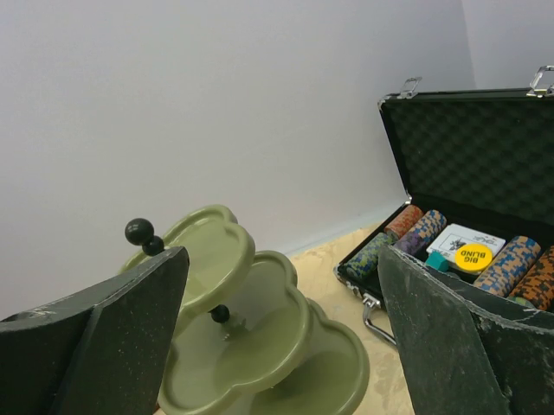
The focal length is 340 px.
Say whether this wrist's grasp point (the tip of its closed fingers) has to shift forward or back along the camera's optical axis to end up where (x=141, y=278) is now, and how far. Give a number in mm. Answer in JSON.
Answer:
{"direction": "back", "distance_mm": 45}

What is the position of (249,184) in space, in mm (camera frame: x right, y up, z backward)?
(-68, 57, -684)

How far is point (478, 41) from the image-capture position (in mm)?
531

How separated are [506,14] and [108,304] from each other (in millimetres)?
567

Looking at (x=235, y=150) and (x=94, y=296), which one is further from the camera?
(x=235, y=150)

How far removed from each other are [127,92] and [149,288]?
57.5 centimetres

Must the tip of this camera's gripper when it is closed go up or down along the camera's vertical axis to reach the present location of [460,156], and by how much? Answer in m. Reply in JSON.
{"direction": "up", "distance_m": 0.100}

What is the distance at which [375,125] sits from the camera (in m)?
0.628

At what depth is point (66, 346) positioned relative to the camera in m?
0.068

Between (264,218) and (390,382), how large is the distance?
40.0 cm

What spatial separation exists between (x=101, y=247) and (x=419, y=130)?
69.3cm

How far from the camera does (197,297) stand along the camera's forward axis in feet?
1.046

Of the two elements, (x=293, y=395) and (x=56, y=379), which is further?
(x=293, y=395)

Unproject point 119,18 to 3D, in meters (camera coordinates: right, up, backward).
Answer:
(-0.257, 0.303, -0.525)

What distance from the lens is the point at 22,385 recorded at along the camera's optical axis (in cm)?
5.9

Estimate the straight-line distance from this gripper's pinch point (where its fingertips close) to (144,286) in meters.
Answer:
0.061

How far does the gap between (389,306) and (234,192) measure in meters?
0.581

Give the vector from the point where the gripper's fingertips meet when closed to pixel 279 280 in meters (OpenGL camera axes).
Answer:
(-0.005, -0.075, -0.316)

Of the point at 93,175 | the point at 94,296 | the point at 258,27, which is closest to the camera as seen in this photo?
the point at 94,296

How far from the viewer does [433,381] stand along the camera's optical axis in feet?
0.310

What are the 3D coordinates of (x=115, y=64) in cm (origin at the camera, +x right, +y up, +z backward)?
(-27.9, 24.7, -55.9)

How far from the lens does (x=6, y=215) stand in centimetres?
70.9

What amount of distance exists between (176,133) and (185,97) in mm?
71

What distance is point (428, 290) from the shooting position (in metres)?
0.098

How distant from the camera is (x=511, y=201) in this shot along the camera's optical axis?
1.567 feet

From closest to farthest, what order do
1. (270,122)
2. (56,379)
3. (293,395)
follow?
(56,379)
(293,395)
(270,122)

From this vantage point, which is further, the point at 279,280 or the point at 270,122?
the point at 270,122
